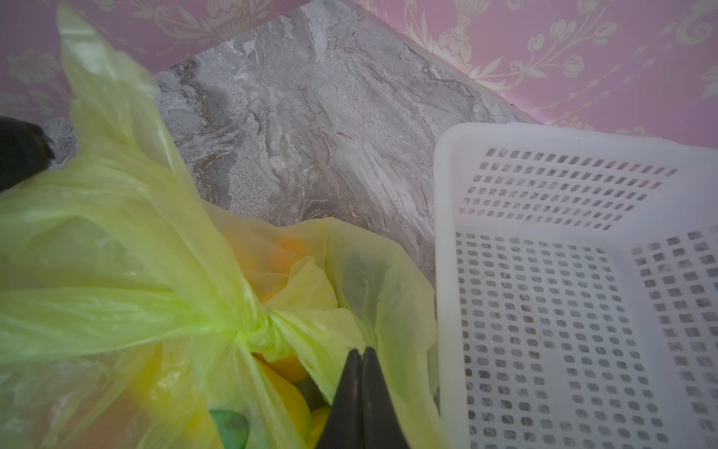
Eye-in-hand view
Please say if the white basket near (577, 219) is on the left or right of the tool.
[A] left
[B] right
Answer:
B
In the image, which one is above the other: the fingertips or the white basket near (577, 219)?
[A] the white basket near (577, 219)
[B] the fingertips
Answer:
A
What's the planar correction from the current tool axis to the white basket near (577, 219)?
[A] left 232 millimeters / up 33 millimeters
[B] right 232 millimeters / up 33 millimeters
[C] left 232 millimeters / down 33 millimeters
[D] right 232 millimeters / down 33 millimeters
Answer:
D
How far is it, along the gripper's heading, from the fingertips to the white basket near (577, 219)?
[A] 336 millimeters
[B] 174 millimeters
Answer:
B
